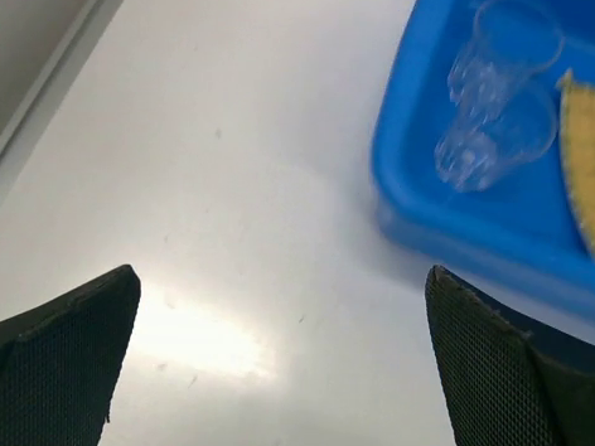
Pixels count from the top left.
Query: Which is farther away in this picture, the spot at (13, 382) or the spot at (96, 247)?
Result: the spot at (96, 247)
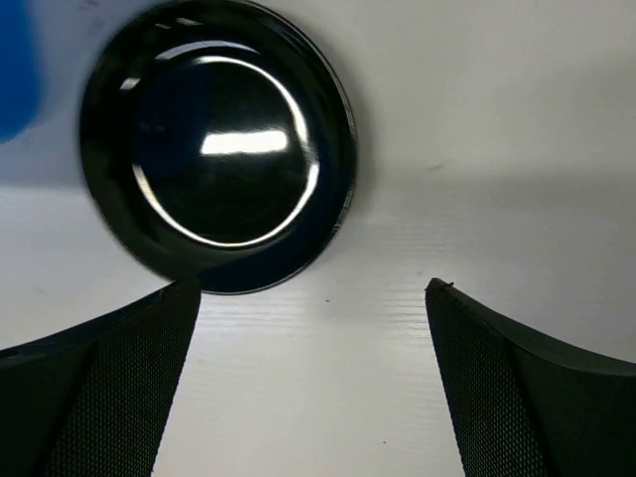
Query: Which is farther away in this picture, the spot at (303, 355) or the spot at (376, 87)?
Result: the spot at (303, 355)
